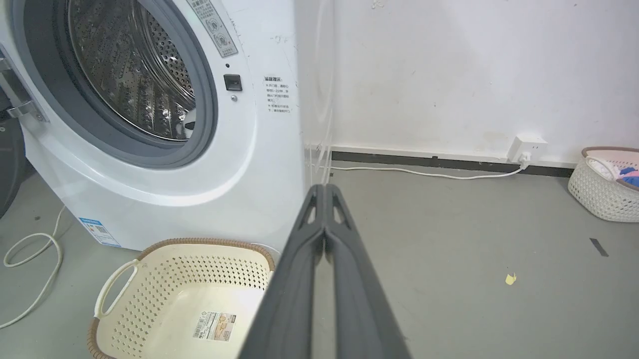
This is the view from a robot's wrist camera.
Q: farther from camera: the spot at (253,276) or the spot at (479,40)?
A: the spot at (479,40)
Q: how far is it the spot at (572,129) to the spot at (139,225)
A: approximately 133.4 cm
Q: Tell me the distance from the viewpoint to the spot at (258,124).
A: approximately 34.5 cm
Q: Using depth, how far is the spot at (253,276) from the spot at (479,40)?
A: approximately 87.7 cm
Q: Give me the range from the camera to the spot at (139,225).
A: approximately 56.1 cm
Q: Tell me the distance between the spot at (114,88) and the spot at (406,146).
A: approximately 86.9 cm
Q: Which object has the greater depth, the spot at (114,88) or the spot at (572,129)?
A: the spot at (572,129)
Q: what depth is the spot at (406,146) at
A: approximately 90.7 cm
